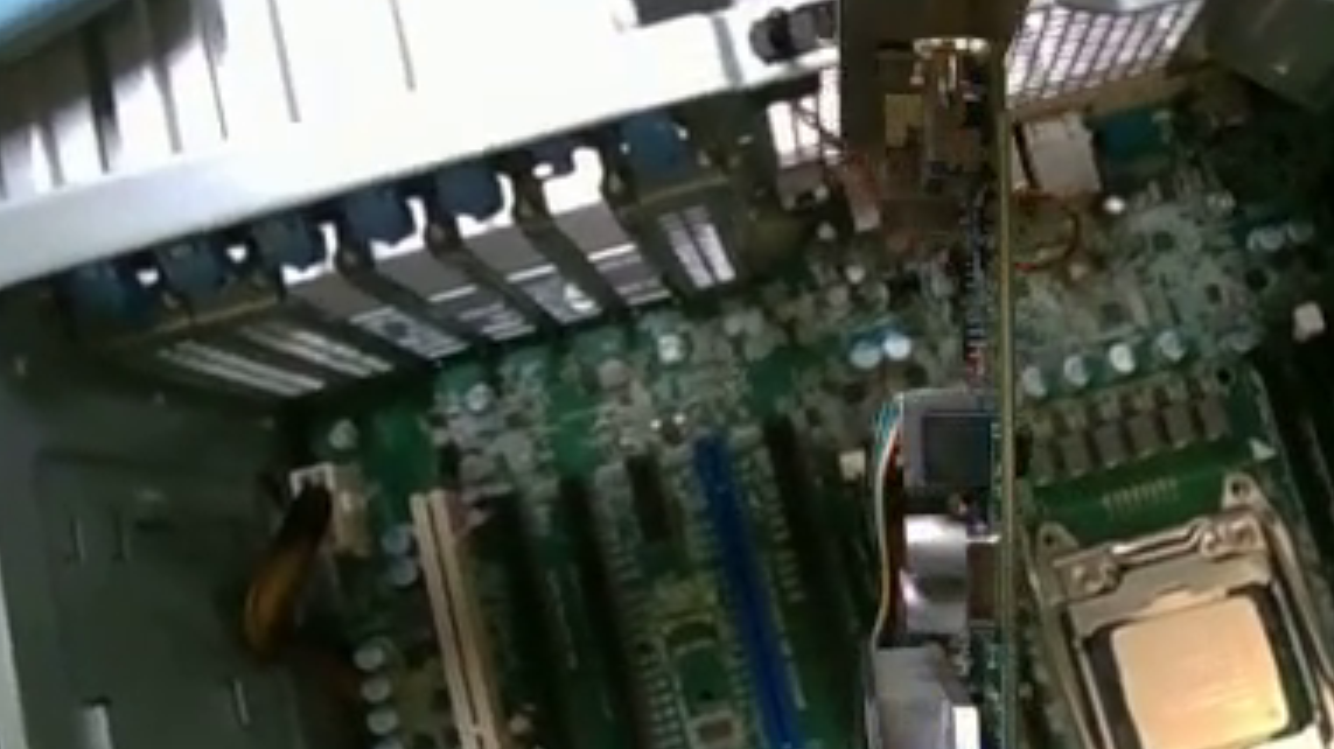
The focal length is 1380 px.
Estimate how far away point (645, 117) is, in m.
0.29
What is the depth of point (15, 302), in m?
0.28
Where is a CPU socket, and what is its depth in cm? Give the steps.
Position in the image: (1188, 659)
Opposite edges: (1065, 715), (1325, 646)
Apparent size = √((1325 - 1065)² + (715 - 646)²) = 269 px
Physical size ≈ 7.6 cm
Depth = focal length × physical size / apparent size = 1380 × 7.6 / 269 = 39.0 cm
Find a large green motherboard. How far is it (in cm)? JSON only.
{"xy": [628, 498], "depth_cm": 40.3}
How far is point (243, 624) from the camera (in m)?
0.35
